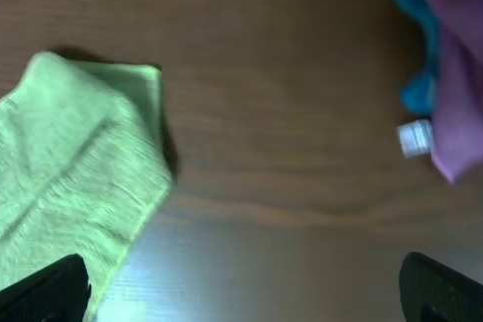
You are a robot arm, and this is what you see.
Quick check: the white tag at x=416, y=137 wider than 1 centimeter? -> Yes.
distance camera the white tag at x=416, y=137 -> 260 millimeters.
